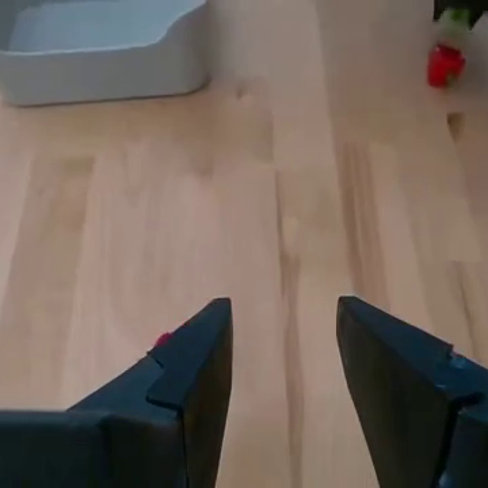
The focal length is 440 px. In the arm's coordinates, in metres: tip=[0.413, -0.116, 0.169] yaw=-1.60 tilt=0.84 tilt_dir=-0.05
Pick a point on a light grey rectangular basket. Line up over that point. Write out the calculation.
Light grey rectangular basket: at (63, 52)
Going straight down, the gripper lands at: (255, 417)
Error right in the picture ≈ -0.136 m
Error up in the picture ≈ 0.236 m
Picture right, in the arm's axes = (cos(yaw), sin(yaw)) = (cos(-1.60), sin(-1.60)) = (-0.029, -1.000)
Picture up, in the arm's axes = (-sin(yaw), cos(yaw)) = (1.000, -0.029)
Move = error right × picture right + error up × picture up = -0.136 × (-0.029, -1.000) + 0.236 × (1.000, -0.029) = (0.240, 0.129) m
New position = tip + move = (0.413, -0.116) + (0.240, 0.129) = (0.653, 0.013) m
Distance to move = √(0.240² + 0.129²) = 0.272 m
Lined up before the move (within 0.02 m)? 0.272 ≥ 0.02, so no
